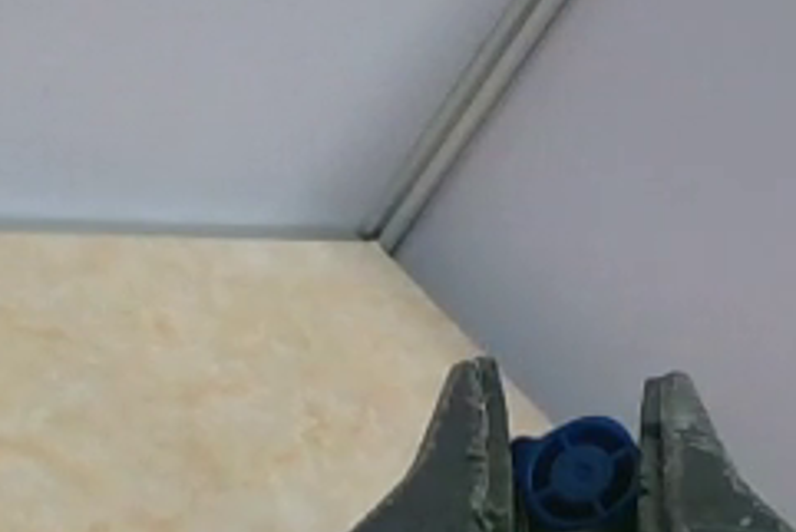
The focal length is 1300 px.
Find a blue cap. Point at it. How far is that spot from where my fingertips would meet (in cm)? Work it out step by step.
Where the fingertips would meet: at (590, 399), depth ≈ 14.9 cm
Blue cap: at (569, 477), depth ≈ 12.6 cm
Forward = object depth − fingertip depth = 12.6 − 14.9 = -2.3 cm
Right of the fingertips ≈ -0.2 cm
Down from the fingertips ≈ 0.5 cm
Straight-line distance = √(forward² + right² + down²) = √((-2.3)² + (-0.2)² + 0.5²) = 2.4 cm
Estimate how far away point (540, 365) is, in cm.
98.5
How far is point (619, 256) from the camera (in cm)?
95.7
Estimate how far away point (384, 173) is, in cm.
100.9
